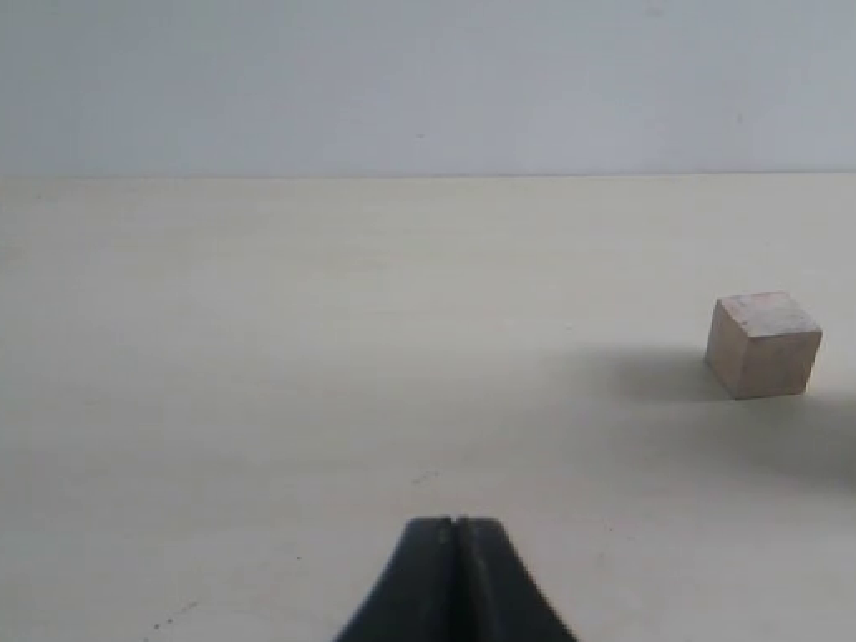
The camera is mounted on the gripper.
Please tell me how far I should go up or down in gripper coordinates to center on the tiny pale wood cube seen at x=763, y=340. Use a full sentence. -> The gripper's vertical error to the tiny pale wood cube seen at x=763, y=340, expressed in its own frame, is 6.2 centimeters down.
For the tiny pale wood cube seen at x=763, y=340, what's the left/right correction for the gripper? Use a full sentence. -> The lateral shift required before the jaws line up with the tiny pale wood cube seen at x=763, y=340 is 15.3 centimeters to the right.
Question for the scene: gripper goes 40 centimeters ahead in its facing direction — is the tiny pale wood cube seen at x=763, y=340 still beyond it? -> no
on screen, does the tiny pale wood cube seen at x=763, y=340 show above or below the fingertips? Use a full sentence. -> In the image, the tiny pale wood cube seen at x=763, y=340 is above the fingertips.
